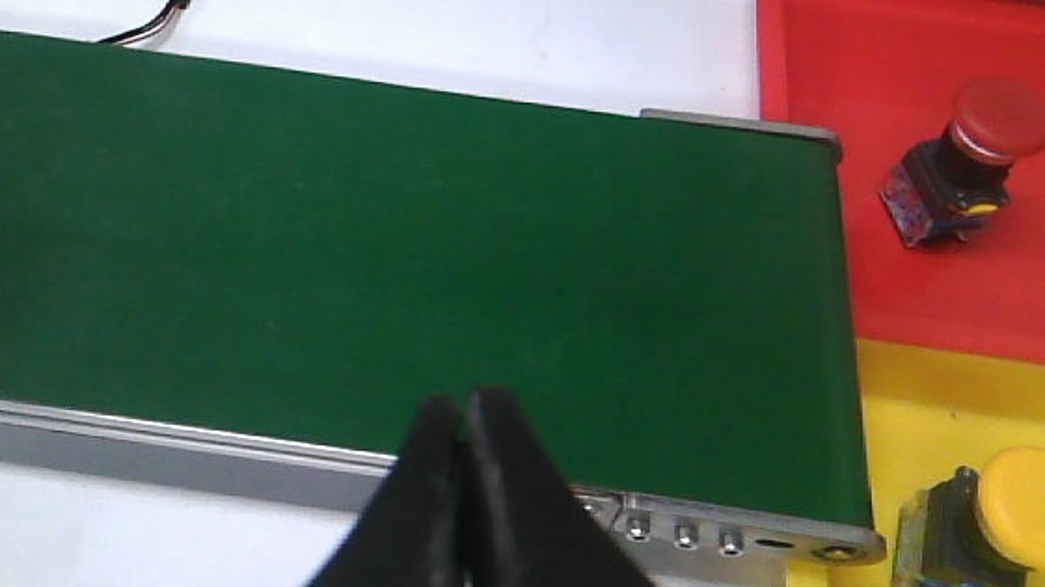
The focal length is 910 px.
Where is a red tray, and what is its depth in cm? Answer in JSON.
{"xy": [887, 8], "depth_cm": 48.2}
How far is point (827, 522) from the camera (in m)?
0.27
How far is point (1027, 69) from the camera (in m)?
0.46
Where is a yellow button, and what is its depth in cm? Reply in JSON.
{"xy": [1019, 479], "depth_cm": 28.2}
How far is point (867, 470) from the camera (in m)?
0.28
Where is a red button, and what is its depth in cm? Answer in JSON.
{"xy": [1004, 120], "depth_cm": 34.8}
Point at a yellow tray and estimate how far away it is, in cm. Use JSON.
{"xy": [941, 409], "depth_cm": 35.9}
